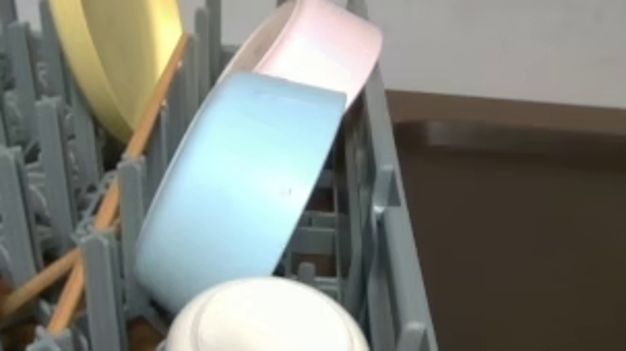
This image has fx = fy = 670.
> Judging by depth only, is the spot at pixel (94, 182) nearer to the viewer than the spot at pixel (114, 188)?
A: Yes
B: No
B: No
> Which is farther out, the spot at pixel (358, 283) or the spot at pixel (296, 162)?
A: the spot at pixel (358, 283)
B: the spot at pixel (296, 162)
A: the spot at pixel (358, 283)
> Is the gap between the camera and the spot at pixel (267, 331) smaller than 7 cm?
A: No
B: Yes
A: No
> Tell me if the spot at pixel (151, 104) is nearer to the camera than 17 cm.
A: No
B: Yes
A: No
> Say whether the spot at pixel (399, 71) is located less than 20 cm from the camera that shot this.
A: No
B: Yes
A: No
